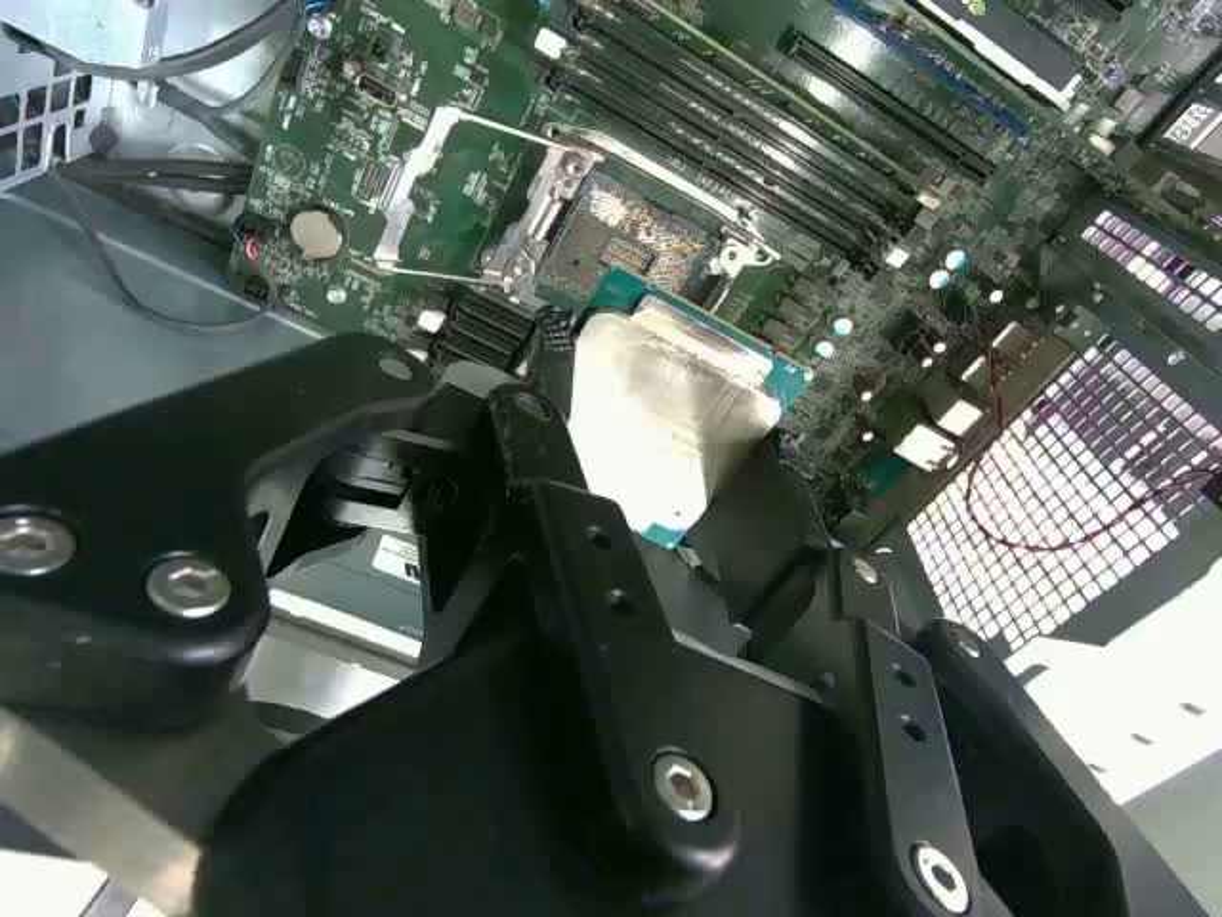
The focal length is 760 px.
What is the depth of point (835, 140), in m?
0.276
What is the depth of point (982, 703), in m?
0.104
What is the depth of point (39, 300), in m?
0.260
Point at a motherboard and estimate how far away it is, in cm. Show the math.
Pixel: (837, 176)
Edges: (231, 259), (1039, 259)
Span in pixels = 1039 - 231 = 808 px
Actual span: about 32.9 cm
Depth = focal length * actual span / span in pixels = 760 * 32.9 / 808 = 30.9 cm
